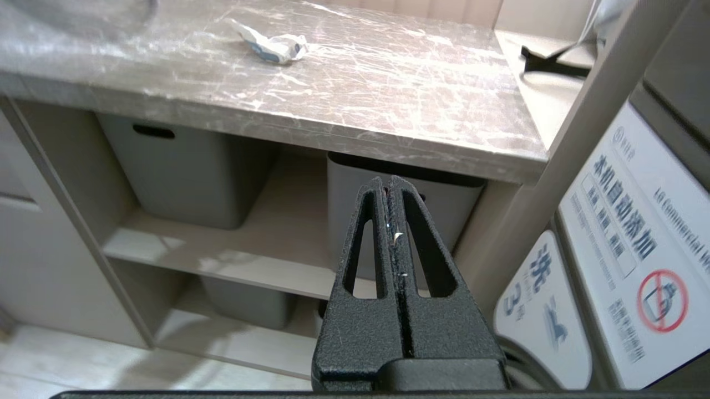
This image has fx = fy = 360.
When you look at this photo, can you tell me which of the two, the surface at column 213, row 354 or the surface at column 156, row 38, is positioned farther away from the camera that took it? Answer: the surface at column 213, row 354
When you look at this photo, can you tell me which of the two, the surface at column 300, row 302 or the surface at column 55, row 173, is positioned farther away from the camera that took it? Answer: the surface at column 300, row 302
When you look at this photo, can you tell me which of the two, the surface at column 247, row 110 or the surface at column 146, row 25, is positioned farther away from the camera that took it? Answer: the surface at column 146, row 25
